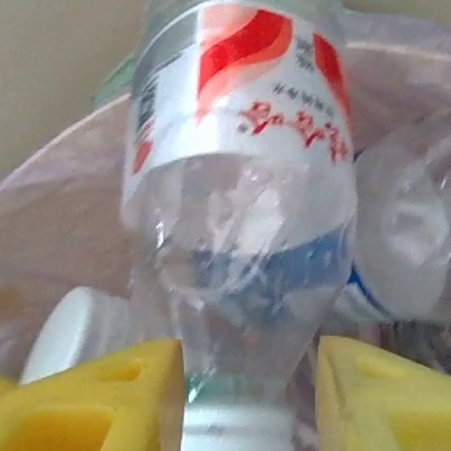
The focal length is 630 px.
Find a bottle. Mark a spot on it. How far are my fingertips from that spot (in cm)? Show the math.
Where the fingertips would meet: at (250, 371), depth ≈ 9.4 cm
Bottle: at (239, 202), depth ≈ 14.3 cm
Ahead = object depth - fingertip depth = 14.3 - 9.4 = 4.9 cm
Right of the fingertips ≈ -0.2 cm
Down from the fingertips ≈ -2.1 cm
Straight-line distance = √(ahead² + right² + down²) = √(4.9² + (-0.2)² + (-2.1)²) = 5.3 cm
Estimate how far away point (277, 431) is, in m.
0.14
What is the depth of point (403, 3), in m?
0.59
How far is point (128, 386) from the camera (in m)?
0.08
